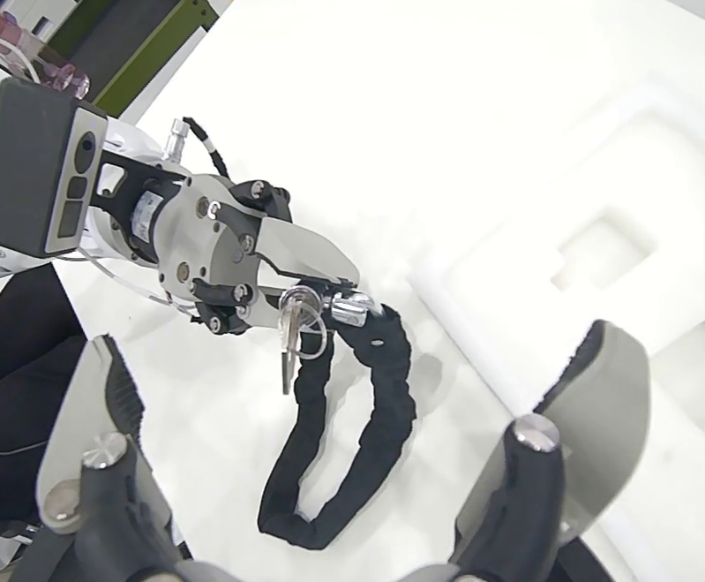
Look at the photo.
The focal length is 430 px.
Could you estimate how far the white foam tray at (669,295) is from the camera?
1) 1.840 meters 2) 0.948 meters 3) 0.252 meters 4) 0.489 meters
3) 0.252 meters
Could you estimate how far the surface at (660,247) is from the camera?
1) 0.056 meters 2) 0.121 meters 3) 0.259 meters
3) 0.259 meters
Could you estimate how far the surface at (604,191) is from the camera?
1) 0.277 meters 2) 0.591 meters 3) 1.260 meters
1) 0.277 meters
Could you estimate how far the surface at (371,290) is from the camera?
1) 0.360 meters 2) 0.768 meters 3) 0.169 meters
1) 0.360 meters
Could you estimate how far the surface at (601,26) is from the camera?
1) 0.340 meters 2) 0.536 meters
1) 0.340 meters
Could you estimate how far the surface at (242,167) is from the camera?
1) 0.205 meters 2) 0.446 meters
2) 0.446 meters
